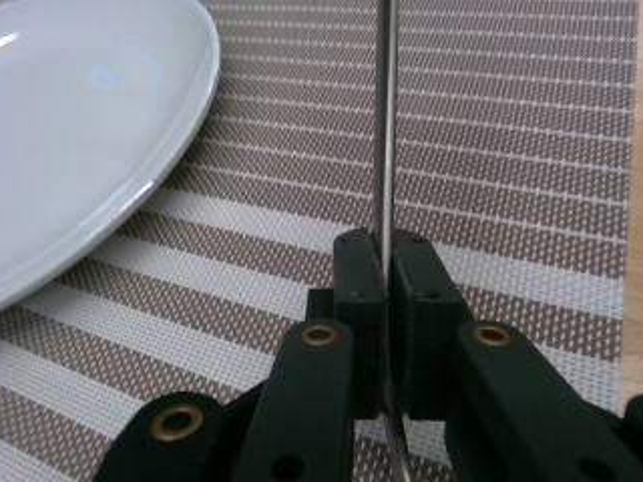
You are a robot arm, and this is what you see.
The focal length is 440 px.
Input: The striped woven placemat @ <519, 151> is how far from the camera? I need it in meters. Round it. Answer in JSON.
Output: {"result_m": 0.14}
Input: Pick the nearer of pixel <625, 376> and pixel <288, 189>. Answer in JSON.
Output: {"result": "pixel <625, 376>"}
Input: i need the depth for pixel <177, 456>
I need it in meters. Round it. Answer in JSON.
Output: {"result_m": 0.05}
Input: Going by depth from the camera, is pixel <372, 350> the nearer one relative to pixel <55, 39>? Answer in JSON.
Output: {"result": true}
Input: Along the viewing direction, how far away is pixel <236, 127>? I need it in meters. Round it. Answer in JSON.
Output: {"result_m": 0.17}
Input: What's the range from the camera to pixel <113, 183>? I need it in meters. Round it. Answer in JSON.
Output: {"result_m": 0.17}
